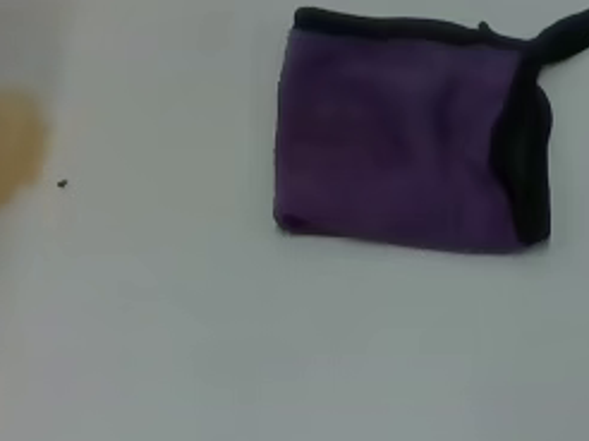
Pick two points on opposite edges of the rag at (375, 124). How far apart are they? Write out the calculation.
True size ≈ 11.4 cm
Edge pixels: (276, 121), (549, 131)
Size in pixels = √((549 − 276)² + (131 − 121)²) = 273 px
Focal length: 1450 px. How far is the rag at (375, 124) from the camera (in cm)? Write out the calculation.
Depth = focal length × true size / size in pixels = 1450 × 11.4 / 273 = 60.5 cm
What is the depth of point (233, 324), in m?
0.565
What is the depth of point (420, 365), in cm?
55.7
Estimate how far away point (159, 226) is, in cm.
58.8
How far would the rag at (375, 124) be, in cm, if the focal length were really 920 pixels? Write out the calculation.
Depth = focal length × true size / size in pixels = 920 × 11.4 / 273 = 38.4 cm
